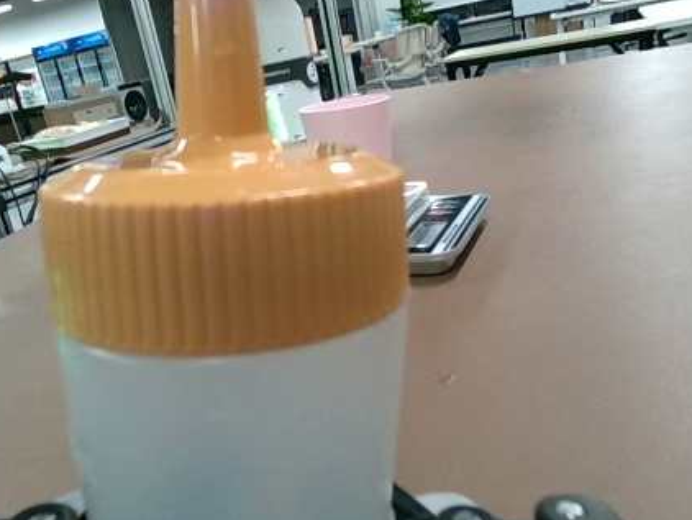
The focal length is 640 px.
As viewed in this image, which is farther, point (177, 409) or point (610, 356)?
point (610, 356)

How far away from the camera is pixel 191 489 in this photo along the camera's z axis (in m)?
0.082

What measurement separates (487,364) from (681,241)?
198 millimetres

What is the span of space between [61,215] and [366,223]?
0.039 m

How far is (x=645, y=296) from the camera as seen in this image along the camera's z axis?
0.377 m

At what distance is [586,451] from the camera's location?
26.5 cm

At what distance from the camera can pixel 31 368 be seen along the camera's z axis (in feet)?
1.437

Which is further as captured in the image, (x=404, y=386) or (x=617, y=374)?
(x=404, y=386)

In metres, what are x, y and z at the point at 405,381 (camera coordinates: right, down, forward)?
(0.031, 0.063, 0.339)

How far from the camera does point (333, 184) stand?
0.079m

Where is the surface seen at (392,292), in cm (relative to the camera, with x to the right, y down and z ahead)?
(0.6, 0.4, 8.8)

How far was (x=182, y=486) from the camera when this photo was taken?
0.082 m

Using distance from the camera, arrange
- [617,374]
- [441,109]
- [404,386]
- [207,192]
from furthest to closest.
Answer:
1. [441,109]
2. [404,386]
3. [617,374]
4. [207,192]

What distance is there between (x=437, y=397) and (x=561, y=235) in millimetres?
226

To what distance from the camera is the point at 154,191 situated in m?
0.076

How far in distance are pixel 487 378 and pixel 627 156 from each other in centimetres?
43.9

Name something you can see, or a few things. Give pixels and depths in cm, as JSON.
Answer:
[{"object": "bottle", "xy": [223, 374], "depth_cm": 7.8}]

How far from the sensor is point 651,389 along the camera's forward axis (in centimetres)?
29.5
